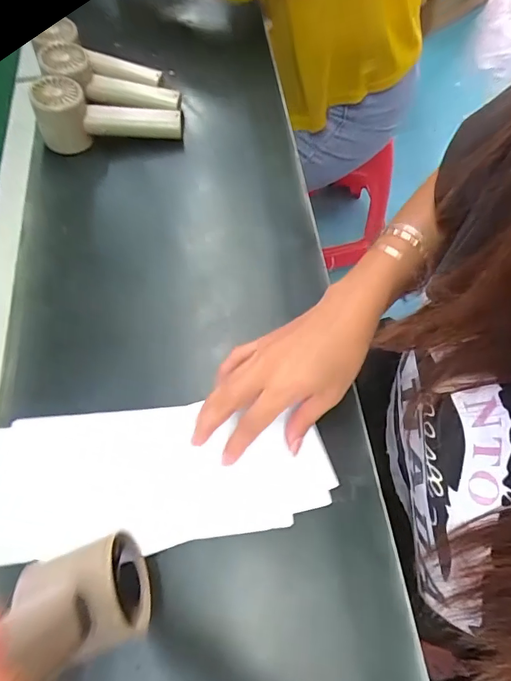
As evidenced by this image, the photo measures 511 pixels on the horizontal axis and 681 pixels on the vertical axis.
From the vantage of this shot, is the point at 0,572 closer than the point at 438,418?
No

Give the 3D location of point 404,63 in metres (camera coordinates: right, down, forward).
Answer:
(0.305, -0.566, 0.832)

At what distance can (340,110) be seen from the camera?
2.285ft

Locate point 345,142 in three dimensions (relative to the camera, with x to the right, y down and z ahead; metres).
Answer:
(0.168, -0.367, 0.756)

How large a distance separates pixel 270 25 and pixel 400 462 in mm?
719

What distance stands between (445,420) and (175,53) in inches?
26.42

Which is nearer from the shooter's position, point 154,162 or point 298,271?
point 298,271

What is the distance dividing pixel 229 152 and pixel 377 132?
370mm

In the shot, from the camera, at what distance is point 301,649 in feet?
0.97

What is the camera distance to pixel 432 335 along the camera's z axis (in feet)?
0.79

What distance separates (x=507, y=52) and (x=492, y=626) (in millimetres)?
2271

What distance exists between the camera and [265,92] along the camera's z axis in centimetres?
52.0

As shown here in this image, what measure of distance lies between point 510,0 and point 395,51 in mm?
1464

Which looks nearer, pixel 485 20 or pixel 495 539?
pixel 495 539

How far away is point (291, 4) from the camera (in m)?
0.58

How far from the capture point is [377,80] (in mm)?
849

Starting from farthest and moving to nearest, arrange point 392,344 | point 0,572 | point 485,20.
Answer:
point 485,20 > point 0,572 > point 392,344

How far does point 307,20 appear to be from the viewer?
63.6 cm

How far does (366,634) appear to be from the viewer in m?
0.29

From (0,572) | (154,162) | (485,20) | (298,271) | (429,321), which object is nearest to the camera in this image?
(429,321)

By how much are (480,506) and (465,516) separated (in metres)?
0.01

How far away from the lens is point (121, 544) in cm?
25.1

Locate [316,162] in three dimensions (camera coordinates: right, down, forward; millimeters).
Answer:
(116, -342, 779)
